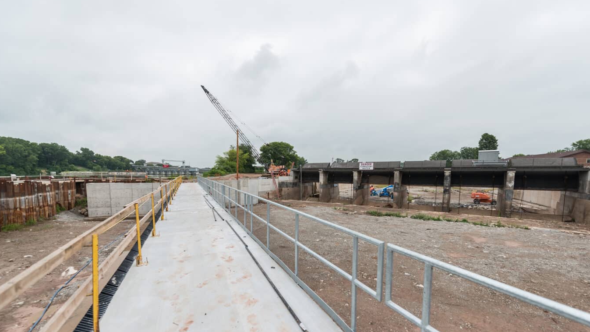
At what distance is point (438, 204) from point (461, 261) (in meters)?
24.8

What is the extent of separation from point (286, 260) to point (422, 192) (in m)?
43.3

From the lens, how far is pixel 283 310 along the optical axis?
2662 mm

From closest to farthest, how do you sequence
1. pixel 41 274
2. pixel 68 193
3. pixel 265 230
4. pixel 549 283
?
pixel 41 274, pixel 549 283, pixel 265 230, pixel 68 193

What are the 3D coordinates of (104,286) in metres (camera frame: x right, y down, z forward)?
(-2.50, 1.60, 2.89)

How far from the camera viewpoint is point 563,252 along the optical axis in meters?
7.15

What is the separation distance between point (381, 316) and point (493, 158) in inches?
1016

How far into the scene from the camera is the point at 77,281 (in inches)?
240

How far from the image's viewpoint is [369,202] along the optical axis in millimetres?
28592

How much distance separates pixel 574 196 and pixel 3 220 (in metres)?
41.8

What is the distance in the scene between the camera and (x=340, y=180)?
30.4m

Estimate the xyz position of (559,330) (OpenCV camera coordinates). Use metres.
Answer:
(4.37, 2.72, 3.52)

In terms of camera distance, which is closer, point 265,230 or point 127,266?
point 127,266

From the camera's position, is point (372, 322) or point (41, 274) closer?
point (41, 274)

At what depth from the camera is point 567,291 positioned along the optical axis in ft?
15.6

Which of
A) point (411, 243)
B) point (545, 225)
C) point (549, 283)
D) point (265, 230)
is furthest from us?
point (545, 225)

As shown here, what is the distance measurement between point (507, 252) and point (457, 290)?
4.28m

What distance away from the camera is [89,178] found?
24076 millimetres

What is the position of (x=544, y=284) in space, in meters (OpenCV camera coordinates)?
(5.79, 2.76, 4.97)

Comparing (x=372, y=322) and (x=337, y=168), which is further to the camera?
(x=337, y=168)

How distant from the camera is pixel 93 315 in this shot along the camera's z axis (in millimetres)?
2163

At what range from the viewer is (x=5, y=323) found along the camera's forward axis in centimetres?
431

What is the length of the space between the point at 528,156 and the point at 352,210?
49.2 m
